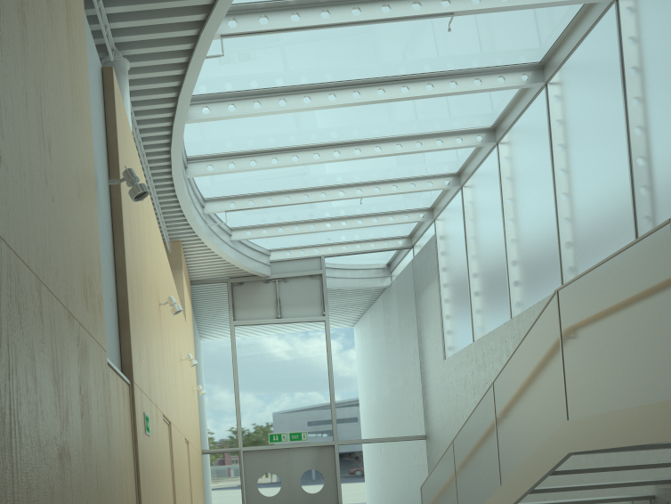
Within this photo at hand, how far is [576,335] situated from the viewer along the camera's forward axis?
18.6ft

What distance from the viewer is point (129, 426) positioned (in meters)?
4.56

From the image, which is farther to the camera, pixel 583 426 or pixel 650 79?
pixel 650 79

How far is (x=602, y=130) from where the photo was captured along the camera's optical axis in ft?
29.0

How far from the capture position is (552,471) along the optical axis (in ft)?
19.6

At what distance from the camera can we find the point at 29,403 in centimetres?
219

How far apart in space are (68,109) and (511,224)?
8.62 m

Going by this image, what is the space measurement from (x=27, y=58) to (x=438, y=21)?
22.2ft

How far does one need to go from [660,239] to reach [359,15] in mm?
4791

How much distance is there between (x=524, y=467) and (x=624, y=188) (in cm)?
328

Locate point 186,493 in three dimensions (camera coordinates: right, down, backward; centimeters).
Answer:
(-185, 292, -894)

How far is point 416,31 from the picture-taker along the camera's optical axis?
358 inches

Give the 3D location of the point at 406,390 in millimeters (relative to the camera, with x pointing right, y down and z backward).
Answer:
(1505, 2851, -15879)

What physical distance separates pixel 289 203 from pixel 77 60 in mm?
9177

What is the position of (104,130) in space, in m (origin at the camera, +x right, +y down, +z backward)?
(-1.49, -0.75, -5.18)

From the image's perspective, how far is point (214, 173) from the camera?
11.2 meters

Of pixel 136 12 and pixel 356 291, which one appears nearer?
pixel 136 12

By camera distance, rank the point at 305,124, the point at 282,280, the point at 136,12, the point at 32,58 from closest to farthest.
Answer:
the point at 32,58 → the point at 136,12 → the point at 305,124 → the point at 282,280

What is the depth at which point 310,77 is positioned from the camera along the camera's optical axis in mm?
9626

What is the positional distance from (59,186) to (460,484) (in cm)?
643

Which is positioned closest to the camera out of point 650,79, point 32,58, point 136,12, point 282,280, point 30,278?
point 30,278

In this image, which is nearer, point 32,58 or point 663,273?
point 32,58

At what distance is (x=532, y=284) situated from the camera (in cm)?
1049
